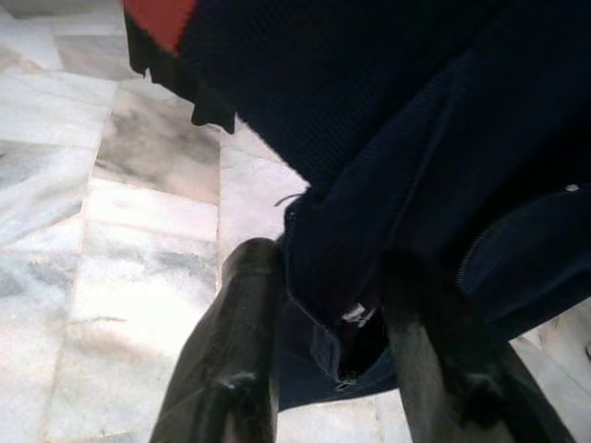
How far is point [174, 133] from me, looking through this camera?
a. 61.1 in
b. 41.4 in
b.
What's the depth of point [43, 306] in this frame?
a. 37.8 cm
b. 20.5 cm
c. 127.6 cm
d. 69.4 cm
d.
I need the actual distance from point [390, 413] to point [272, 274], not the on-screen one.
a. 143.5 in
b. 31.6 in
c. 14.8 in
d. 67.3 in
b.
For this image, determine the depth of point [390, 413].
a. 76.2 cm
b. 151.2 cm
a.
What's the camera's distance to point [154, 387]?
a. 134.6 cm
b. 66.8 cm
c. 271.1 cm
b.
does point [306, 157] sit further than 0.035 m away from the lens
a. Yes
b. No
a.
